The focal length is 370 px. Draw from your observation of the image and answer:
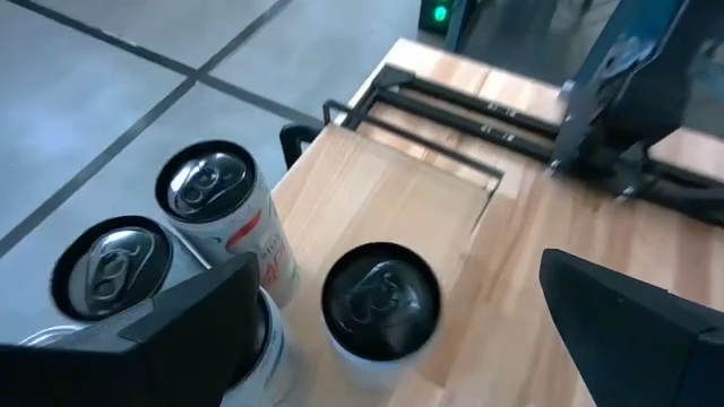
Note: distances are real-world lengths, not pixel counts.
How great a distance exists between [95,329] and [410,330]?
0.12m

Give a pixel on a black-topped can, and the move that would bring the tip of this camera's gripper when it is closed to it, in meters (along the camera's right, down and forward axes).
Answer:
(379,300), offset (-0.003, 0.022, 0.053)

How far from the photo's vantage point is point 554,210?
1.770 feet

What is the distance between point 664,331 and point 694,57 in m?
0.52

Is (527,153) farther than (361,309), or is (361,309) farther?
(527,153)

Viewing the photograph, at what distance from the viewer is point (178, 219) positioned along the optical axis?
0.18 metres

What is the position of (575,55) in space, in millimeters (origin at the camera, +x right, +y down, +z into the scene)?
(1102, -787, 1897)

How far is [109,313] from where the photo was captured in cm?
15.7

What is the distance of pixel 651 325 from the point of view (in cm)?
6.8

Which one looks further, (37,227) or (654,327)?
(37,227)

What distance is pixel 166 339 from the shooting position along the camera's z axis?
0.213 feet

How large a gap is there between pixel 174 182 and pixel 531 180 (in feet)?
1.71

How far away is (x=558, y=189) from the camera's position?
56.0 centimetres

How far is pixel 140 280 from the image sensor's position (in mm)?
164

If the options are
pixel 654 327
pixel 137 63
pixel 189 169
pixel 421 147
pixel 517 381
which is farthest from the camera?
pixel 137 63

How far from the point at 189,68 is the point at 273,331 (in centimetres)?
217.3

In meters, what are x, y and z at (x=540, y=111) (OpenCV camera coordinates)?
(0.310, -0.168, 0.642)

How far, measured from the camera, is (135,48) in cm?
206.0
